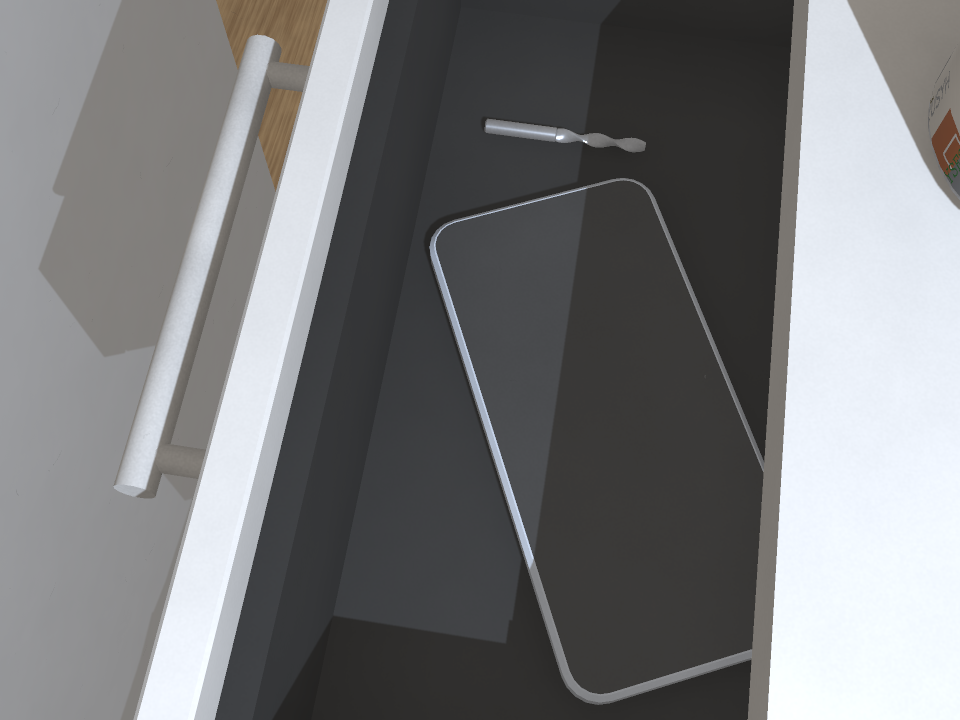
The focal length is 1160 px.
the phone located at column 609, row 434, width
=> Close to 0.08 metres.
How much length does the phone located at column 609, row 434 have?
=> It measures roughly 0.16 metres.
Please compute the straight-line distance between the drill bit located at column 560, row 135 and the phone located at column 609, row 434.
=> That's roughly 0.11 metres.
